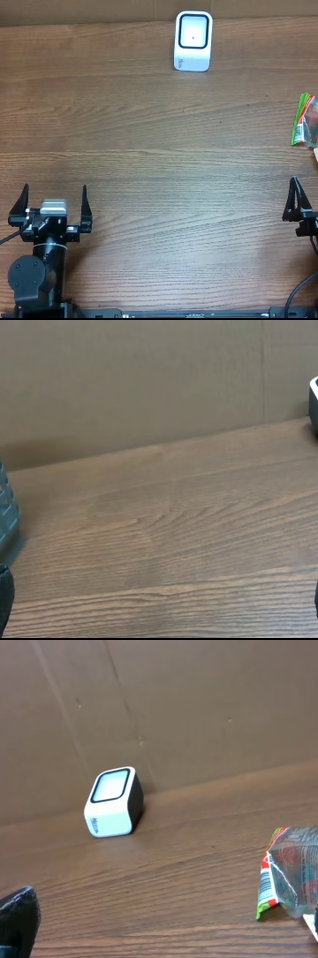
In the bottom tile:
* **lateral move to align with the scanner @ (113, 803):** left: 115 millimetres
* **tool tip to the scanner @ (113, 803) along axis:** 391 millimetres
